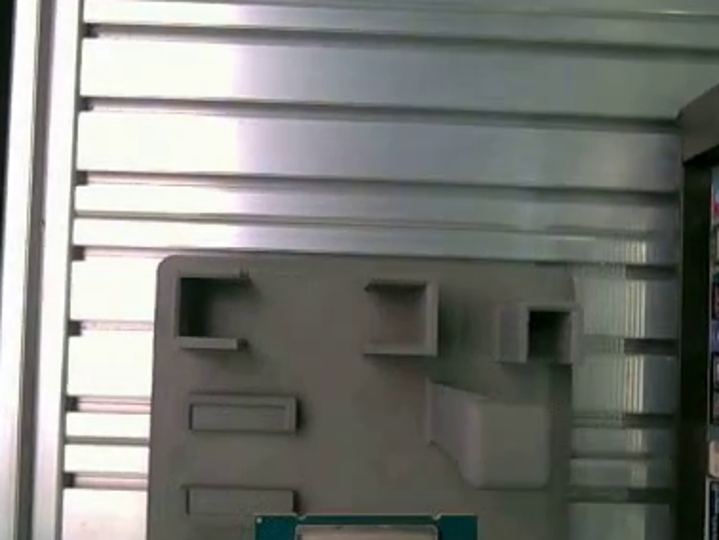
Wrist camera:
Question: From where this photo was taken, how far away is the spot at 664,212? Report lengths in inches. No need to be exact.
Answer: 16 inches

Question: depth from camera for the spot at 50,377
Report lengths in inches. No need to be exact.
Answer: 15 inches

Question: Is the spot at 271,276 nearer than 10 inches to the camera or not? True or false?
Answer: false

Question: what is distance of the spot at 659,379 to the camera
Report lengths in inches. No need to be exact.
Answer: 16 inches

